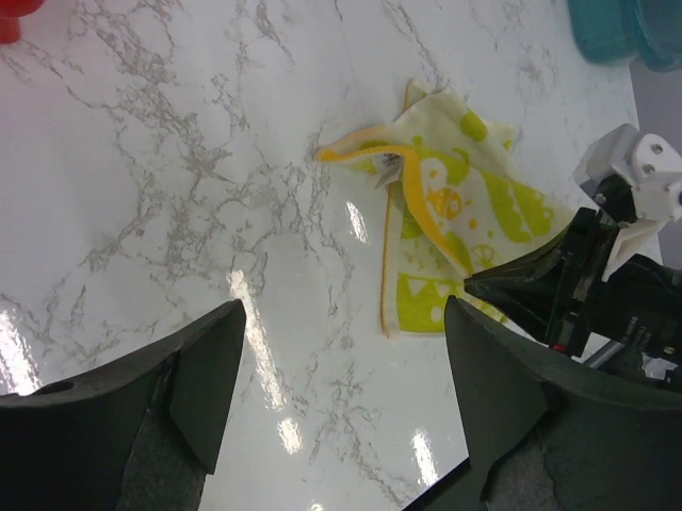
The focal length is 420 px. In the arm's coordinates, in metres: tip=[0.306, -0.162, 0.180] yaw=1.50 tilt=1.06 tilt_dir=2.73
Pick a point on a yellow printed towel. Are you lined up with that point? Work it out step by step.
Yellow printed towel: pixel (463, 215)
Spot straight below the gripper: (221, 301)
Gap right in the image ~ 0.213 m
Gap up in the image ~ 0.077 m
Image right, in the arm's axes = (cos(yaw), sin(yaw)) = (cos(1.50), sin(1.50)) = (0.071, 0.997)
Image up, in the arm's axes = (-sin(yaw), cos(yaw)) = (-0.997, 0.071)
Move = gap right * image right + gap up * image up = 0.213 * (0.071, 0.997) + 0.077 * (-0.997, 0.071) = (-0.062, 0.218) m
Target = tip + move = (0.306, -0.162) + (-0.062, 0.218) = (0.244, 0.056) m
Distance to move = sqrt((-0.062)**2 + 0.218**2) = 0.227 m
Lined up (within 0.02 m)? 0.227 >= 0.02, so no
